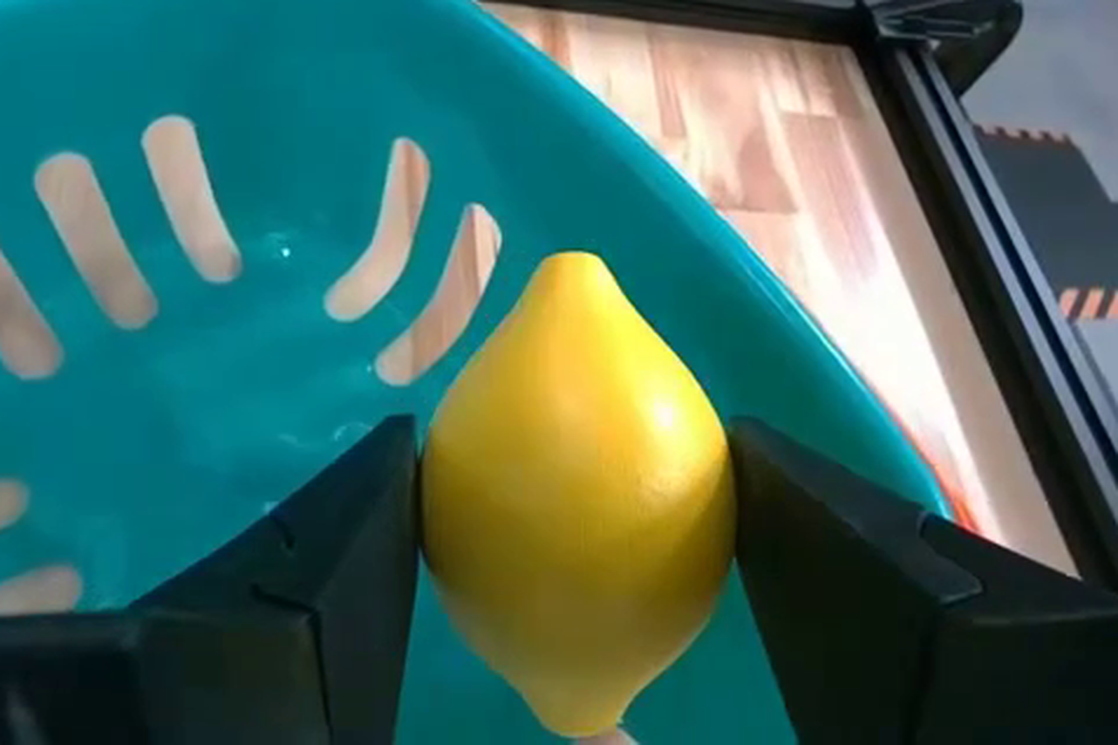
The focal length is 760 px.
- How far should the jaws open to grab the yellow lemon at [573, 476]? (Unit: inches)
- Around 1.7 inches, I'd say.
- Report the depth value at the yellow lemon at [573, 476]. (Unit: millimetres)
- The yellow lemon at [573, 476] sits about 86 millimetres away.
